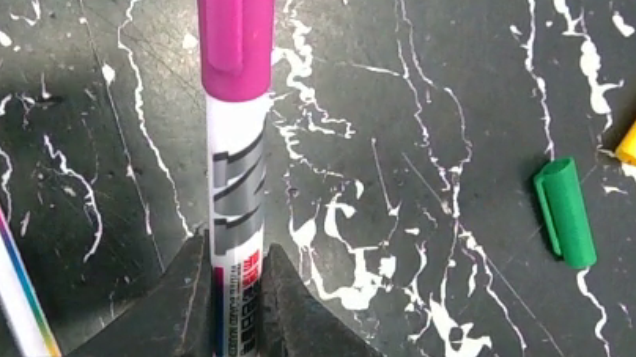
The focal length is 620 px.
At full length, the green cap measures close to 0.042 meters.
